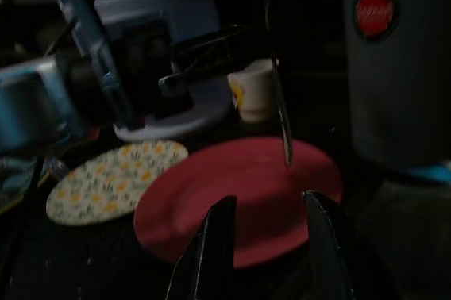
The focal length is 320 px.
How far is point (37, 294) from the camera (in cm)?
27.2
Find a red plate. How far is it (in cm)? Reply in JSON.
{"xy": [247, 169], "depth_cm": 38.8}
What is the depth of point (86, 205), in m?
0.39
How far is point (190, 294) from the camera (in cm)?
6.6
